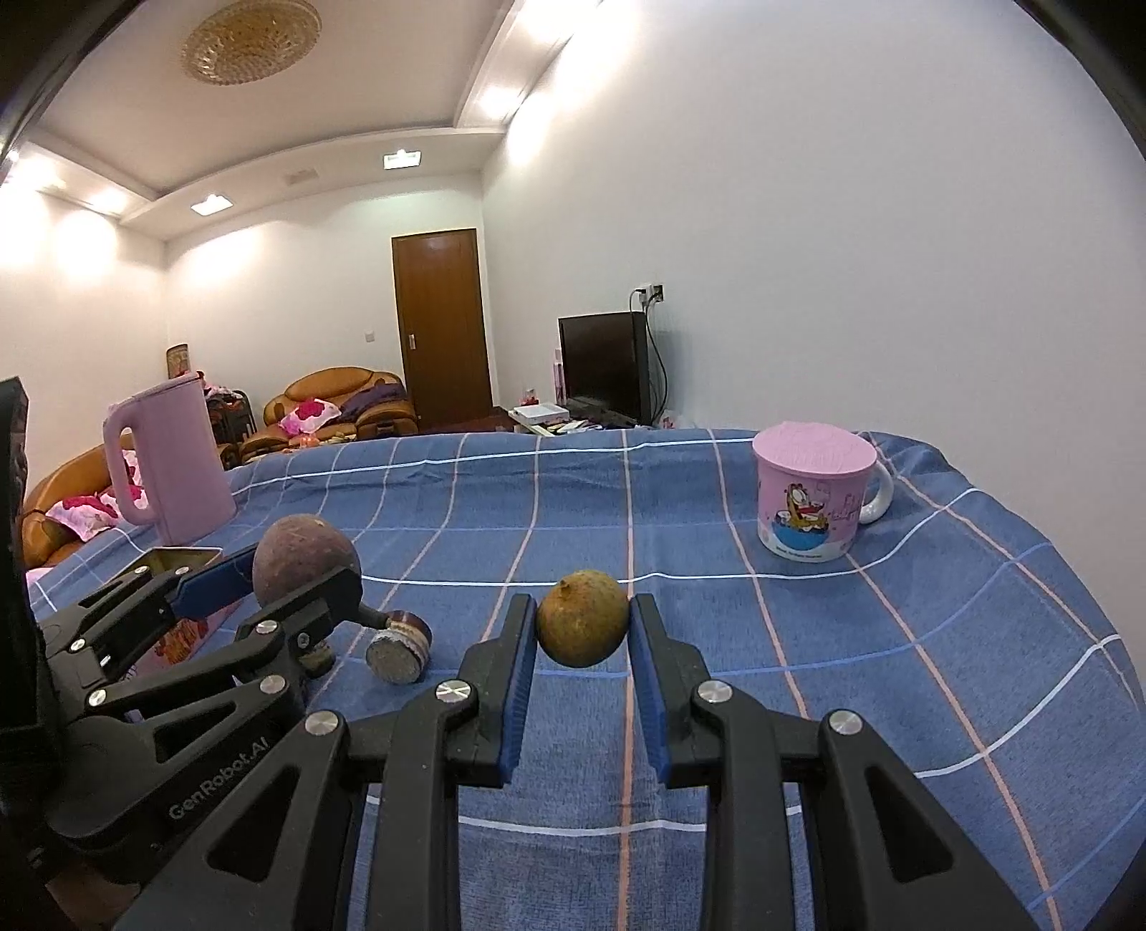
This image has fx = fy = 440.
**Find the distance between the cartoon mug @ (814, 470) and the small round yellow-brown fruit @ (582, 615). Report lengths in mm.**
236 millimeters

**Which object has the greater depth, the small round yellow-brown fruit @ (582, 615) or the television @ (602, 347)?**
The television

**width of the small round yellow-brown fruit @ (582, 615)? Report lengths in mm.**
27 millimeters

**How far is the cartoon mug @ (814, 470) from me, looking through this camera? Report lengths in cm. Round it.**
27 centimeters

